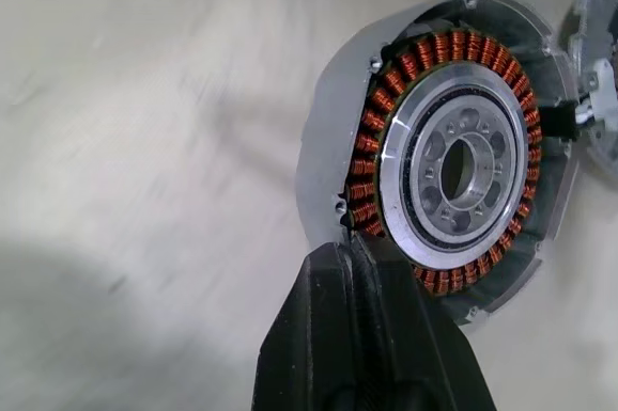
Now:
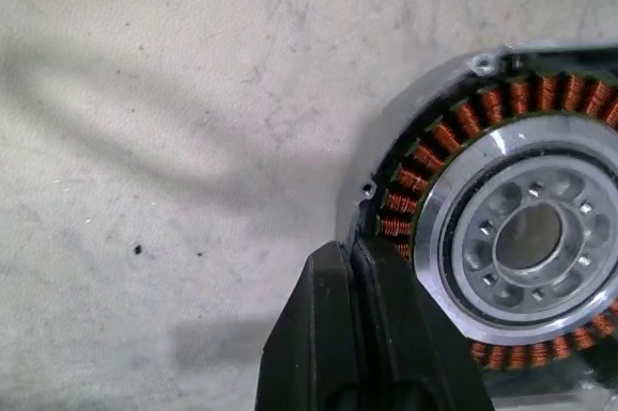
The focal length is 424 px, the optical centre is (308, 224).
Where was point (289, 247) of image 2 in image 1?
[212, 305]
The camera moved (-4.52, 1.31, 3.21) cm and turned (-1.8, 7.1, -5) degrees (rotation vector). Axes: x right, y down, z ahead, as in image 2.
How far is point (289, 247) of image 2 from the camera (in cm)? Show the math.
Match in image 1: (212, 305)
Lens distortion: small
With the camera's turn undone = (212, 305) rotated by (1.8, -7.1, 5) degrees = (149, 283)
Disparity in x = 149 − 289 = -140 px
Pixels from centre = 149 − 308 = -159 px
Depth = (focal length × move right − pixels from centre × move ahead) / disparity = (424 × (-4.52) − (-159) × 3.21) / (-140) = (-1916.48 − (-510.39)) / (-140) = -1406.09 / (-140) = 10.0 cm
